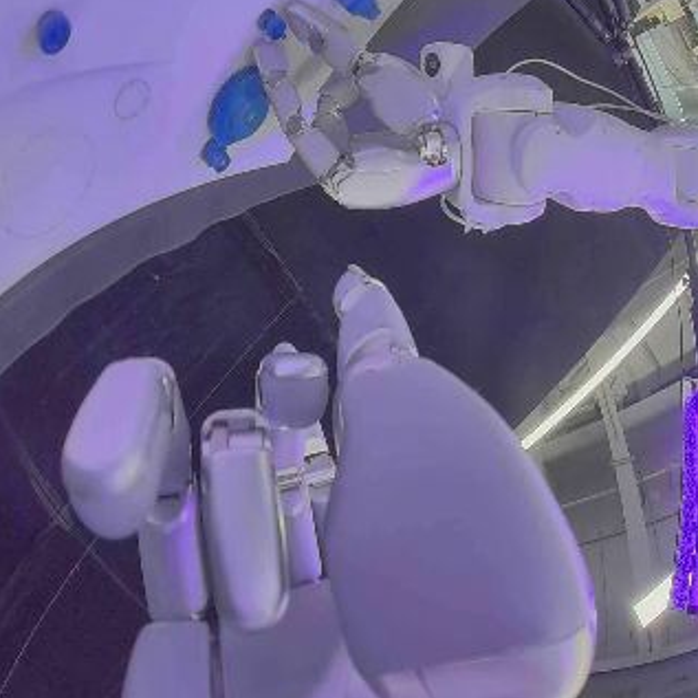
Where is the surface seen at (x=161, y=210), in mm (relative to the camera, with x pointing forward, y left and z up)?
(249, 179, 110)

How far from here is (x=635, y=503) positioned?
131.4cm

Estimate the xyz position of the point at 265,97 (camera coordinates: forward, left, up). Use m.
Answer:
(0.218, 0.071, 0.170)

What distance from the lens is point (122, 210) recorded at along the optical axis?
0.200 metres

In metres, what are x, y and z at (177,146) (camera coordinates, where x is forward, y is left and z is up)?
(0.206, 0.140, 0.135)

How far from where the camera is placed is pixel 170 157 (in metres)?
0.209

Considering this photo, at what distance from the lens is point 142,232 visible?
24.3 cm

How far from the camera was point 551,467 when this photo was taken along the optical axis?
99.35 inches

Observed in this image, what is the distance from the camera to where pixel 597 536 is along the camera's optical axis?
5.564 ft

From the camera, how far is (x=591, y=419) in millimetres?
2361

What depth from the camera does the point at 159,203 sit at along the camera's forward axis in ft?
0.786

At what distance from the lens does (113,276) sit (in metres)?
0.241
